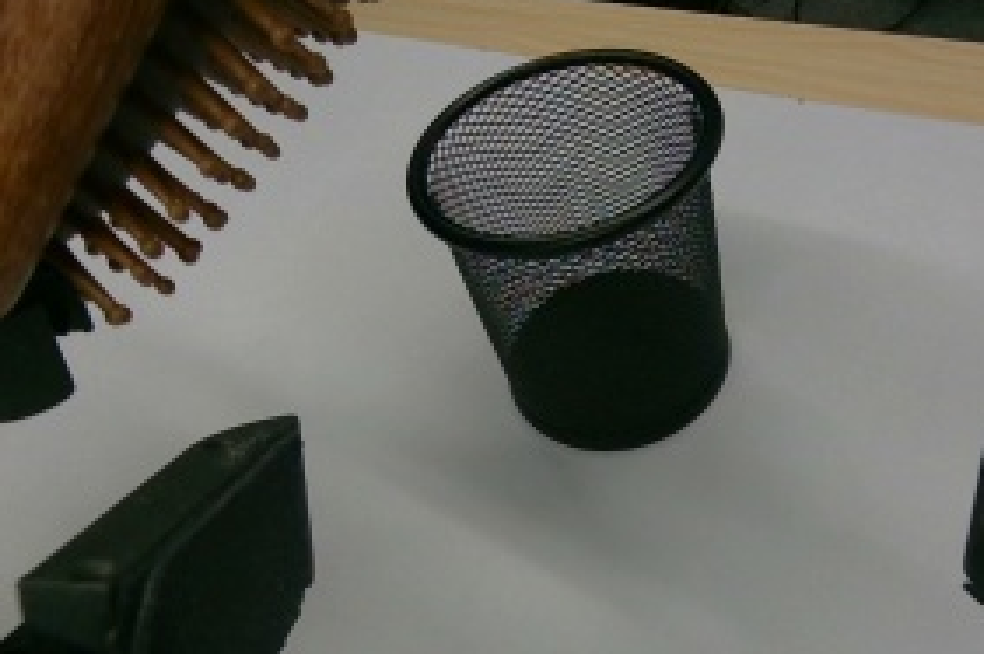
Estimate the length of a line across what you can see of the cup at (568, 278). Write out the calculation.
Real size ≈ 12.7 cm
Edge pixels: (562, 54), (574, 446)
Size in pixels = sqrt((574 - 562)^2 + (446 - 54)^2) = 392 px
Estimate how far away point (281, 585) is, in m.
0.078
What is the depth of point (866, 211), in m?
0.305
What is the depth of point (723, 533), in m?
0.237
